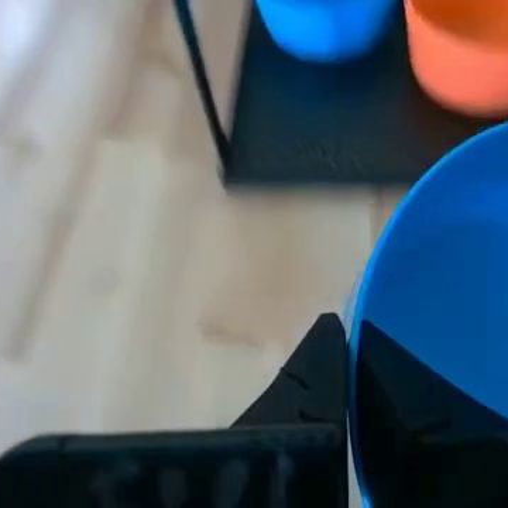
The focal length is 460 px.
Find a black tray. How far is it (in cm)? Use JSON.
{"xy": [339, 124], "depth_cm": 31.3}
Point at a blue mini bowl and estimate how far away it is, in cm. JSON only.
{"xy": [326, 30], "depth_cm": 31.4}
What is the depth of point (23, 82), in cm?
34.4
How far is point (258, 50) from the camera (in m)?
0.357
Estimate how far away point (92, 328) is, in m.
0.238
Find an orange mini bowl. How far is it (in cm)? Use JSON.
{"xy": [477, 82], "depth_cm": 28.2}
